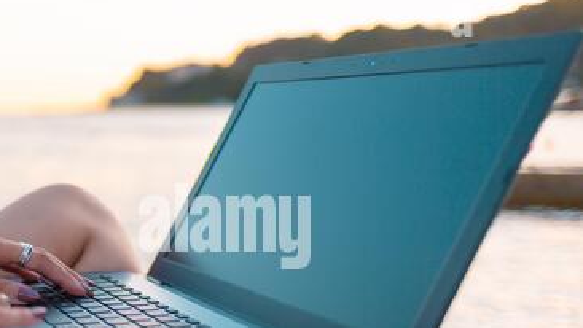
Operator: What's the camera depth reading for the laptop screen at x=351, y=188, in m?
Robot: 0.952 meters
